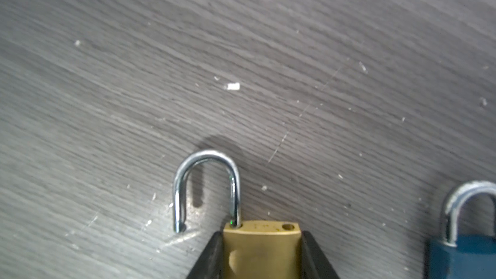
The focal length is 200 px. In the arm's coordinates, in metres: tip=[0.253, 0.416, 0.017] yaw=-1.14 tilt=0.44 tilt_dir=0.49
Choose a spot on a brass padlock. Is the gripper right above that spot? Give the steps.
Brass padlock: at (261, 255)
Spot straight below the gripper: (260, 242)
Offset right in the picture ≈ 0.000 m
Offset up in the picture ≈ -0.001 m
Picture right, in the arm's axes = (cos(yaw), sin(yaw)) = (cos(-1.14), sin(-1.14)) = (0.418, -0.909)
Picture up, in the arm's axes = (-sin(yaw), cos(yaw)) = (0.909, 0.418)
Move = offset right × picture right + offset up × picture up = 0.000 × (0.418, -0.909) + (-0.001) × (0.909, 0.418) = (-0.001, 0.000) m
Goal = tip + move = (0.253, 0.416) + (-0.001, 0.000) = (0.252, 0.416) m
Distance to move = √((-0.001)² + 0.000²) = 0.001 m
Lined up (within 0.02 m)? 0.001 < 0.02, so yes
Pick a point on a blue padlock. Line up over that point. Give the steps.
Blue padlock: at (477, 269)
Spot straight below the gripper: (260, 242)
Offset right in the picture ≈ 0.095 m
Offset up in the picture ≈ -0.007 m
Picture right, in the arm's axes = (cos(yaw), sin(yaw)) = (cos(-1.14), sin(-1.14)) = (0.418, -0.909)
Picture up, in the arm's axes = (-sin(yaw), cos(yaw)) = (0.909, 0.418)
Move = offset right × picture right + offset up × picture up = 0.095 × (0.418, -0.909) + (-0.007) × (0.909, 0.418) = (0.033, -0.089) m
Goal = tip + move = (0.253, 0.416) + (0.033, -0.089) = (0.286, 0.327) m
Distance to move = √(0.033² + (-0.089)²) = 0.095 m
Lined up already (within 0.02 m)? 0.095 ≥ 0.02, so no
